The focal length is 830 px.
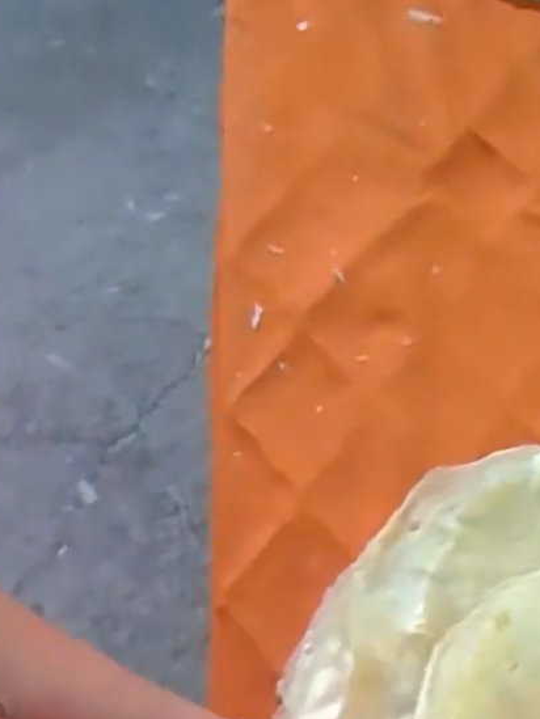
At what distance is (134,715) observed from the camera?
0.396 metres

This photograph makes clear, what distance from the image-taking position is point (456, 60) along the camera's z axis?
2.584ft

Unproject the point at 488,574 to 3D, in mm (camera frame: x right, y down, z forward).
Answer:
(143, 141, 538)

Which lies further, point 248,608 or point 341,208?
point 341,208

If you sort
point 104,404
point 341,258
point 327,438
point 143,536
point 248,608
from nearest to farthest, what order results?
point 248,608, point 327,438, point 341,258, point 143,536, point 104,404

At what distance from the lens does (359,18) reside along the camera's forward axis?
2.656ft

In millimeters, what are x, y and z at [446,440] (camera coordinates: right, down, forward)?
(129, 60, 603)

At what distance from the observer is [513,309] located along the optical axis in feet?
2.164

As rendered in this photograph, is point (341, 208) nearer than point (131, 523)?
Yes

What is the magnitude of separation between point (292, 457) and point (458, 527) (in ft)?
0.409

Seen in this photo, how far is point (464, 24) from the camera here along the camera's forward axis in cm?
82.0

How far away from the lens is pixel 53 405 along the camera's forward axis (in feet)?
4.953

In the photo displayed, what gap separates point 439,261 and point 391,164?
0.107m

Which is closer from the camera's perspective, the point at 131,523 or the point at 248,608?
the point at 248,608

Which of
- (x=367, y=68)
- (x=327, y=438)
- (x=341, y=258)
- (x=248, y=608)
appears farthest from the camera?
(x=367, y=68)

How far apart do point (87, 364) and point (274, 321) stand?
93.3 cm

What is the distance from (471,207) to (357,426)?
0.226 meters

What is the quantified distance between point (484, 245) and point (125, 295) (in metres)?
0.972

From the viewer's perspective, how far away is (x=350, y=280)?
2.138ft

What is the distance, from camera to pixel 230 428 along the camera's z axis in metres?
0.599

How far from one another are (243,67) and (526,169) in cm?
26.8

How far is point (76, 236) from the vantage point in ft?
5.578

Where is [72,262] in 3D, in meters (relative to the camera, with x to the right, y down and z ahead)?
(-0.395, -0.194, 1.687)
